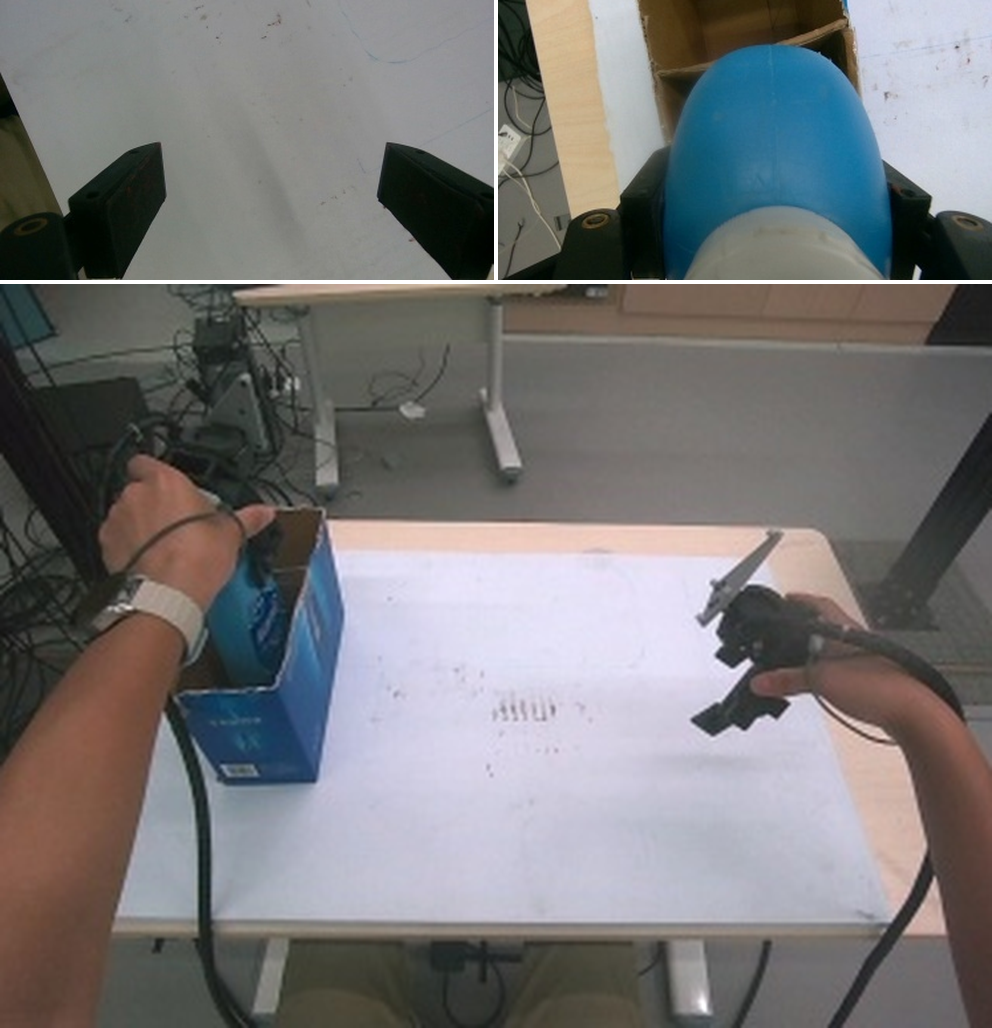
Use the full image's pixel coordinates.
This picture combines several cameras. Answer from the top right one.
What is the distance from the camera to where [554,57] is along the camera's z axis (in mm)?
334

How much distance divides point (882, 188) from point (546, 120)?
117.8 centimetres

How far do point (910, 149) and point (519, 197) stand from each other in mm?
1275

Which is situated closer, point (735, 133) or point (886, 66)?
point (735, 133)

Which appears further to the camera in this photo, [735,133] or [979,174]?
[979,174]

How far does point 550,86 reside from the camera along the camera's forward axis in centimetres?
33.9

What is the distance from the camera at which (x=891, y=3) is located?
28.6 centimetres

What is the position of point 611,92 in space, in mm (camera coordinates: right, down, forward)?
(-152, -54, 321)

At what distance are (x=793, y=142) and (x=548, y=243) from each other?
4.271ft

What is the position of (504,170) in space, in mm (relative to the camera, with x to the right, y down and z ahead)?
(-902, 114, 1023)

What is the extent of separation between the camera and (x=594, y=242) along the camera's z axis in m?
0.060

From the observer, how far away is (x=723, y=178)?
0.231 ft

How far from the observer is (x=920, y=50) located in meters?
0.288

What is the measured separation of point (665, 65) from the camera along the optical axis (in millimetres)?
162

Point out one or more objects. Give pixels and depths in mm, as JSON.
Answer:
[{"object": "open box", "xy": [744, 27], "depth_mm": 291}, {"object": "blue bottle", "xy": [774, 159], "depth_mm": 71}]

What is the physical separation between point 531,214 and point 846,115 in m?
1.308

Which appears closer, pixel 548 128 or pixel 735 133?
pixel 735 133

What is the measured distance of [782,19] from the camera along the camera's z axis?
0.287m
